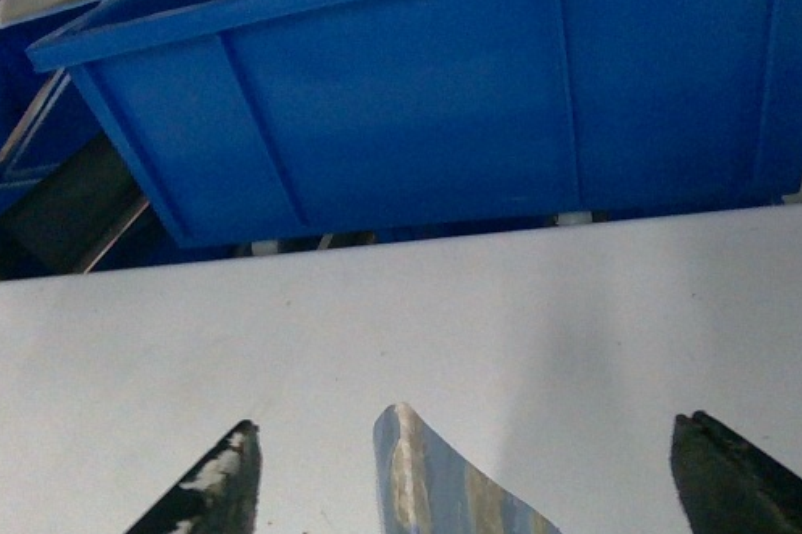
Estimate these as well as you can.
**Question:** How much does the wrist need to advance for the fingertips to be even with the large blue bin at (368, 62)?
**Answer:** 30.7 centimeters

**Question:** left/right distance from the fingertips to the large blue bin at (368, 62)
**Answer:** left 3.3 centimeters

